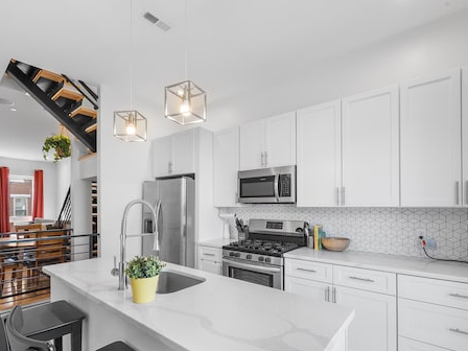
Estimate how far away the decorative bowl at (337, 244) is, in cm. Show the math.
Edge pixels: (321, 242), (350, 243)
Real size ≈ 29.1 cm
Size in pixels = √((350 - 321)² + (243 - 242)²) = 29 px
Focal length ≈ 260 px
Depth = focal length × real size / size in pixels = 260 × 29.1 / 29 = 260.9 cm
